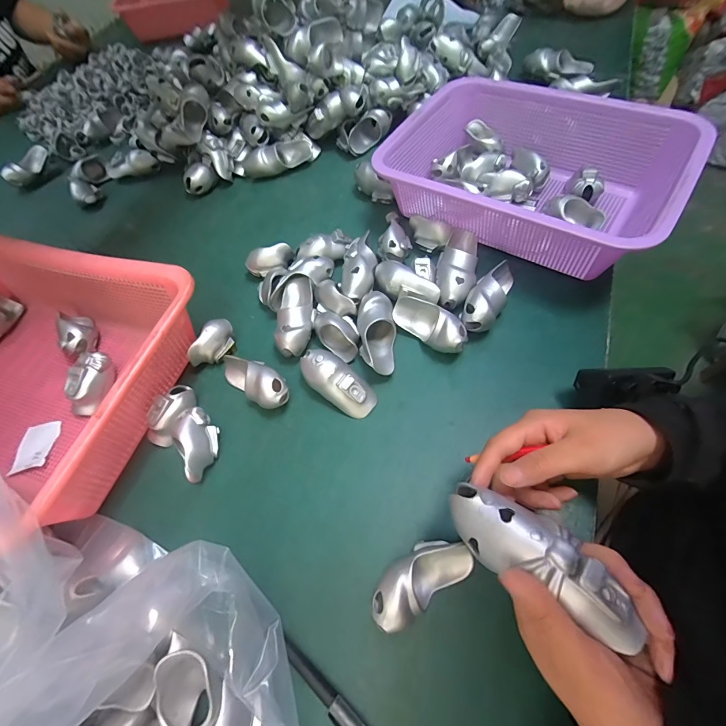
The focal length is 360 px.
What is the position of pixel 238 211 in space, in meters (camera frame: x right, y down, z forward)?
(-0.172, -0.210, 0.501)

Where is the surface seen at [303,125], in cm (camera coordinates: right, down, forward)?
(-9.0, -35.7, 54.3)

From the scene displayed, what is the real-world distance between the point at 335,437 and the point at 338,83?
500mm

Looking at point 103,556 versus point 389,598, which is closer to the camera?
point 389,598

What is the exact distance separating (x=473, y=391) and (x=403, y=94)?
0.442 metres

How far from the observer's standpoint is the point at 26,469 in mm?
347

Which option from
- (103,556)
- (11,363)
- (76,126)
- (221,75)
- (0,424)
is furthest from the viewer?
(76,126)

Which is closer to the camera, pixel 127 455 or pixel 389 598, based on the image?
pixel 389 598

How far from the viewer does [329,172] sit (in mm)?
542

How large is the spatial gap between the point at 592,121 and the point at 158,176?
0.607m

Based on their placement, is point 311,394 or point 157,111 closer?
point 311,394

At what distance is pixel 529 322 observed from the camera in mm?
379

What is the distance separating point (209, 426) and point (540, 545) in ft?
0.919

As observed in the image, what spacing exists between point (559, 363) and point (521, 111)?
34.0 centimetres

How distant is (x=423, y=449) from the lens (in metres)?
0.321

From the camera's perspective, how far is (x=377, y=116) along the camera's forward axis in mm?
533

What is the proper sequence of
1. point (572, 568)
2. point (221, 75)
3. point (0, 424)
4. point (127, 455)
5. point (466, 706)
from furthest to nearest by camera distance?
1. point (221, 75)
2. point (0, 424)
3. point (127, 455)
4. point (466, 706)
5. point (572, 568)

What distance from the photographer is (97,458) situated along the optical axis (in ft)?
0.987

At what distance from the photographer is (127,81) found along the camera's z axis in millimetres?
674

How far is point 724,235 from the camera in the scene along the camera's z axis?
1.375 meters

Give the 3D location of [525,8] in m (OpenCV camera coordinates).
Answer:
(0.324, -0.706, 0.722)

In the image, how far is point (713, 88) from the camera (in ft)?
5.202

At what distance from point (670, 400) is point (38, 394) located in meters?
0.586
